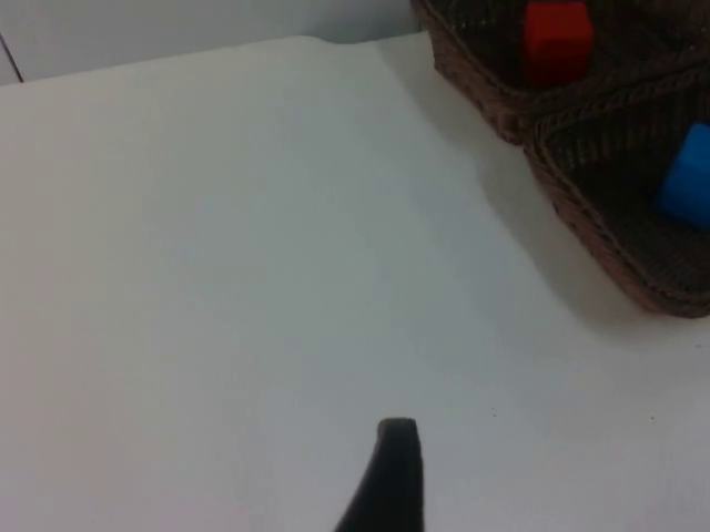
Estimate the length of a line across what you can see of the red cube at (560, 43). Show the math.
Real span ≈ 5.6 cm
Edges: (524, 43), (591, 43)
Apparent span = 591 − 524 = 67 px
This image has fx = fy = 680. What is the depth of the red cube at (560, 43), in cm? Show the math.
Distance = focal length × real span / apparent span = 680 × 5.6 / 67 = 56.8 cm
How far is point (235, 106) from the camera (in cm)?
63.2
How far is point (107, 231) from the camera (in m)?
0.55
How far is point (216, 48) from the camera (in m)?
0.68
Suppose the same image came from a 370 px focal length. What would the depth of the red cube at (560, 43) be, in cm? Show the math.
Distance = focal length × real span / apparent span = 370 × 5.6 / 67 = 30.9 cm
